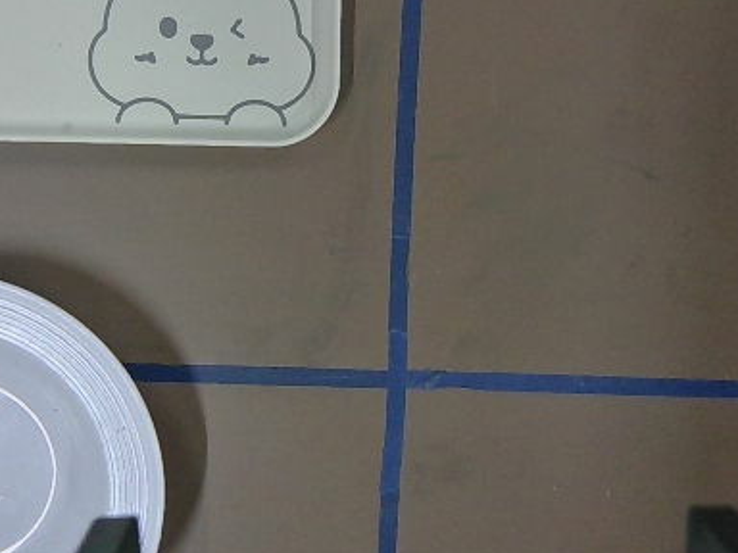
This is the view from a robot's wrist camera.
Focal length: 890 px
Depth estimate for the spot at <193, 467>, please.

Estimated at 48.7 cm.

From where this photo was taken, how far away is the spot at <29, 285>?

Close to 46.7 cm.

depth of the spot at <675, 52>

Somewhere near 46.5 cm.

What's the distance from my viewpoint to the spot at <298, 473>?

Estimated at 49.0 cm.

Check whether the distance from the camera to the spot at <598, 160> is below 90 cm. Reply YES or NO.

YES.

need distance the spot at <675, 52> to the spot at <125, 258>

31.0 cm or so.

